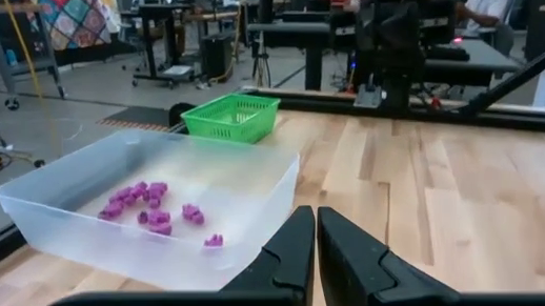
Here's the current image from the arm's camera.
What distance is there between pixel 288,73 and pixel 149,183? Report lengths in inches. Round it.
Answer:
160 inches
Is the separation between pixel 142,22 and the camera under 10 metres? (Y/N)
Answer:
Y
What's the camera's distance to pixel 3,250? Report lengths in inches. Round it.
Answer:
13 inches
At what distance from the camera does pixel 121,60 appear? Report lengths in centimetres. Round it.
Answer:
581 centimetres
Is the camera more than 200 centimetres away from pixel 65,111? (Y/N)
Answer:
Y
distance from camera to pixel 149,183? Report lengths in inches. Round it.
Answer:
18 inches
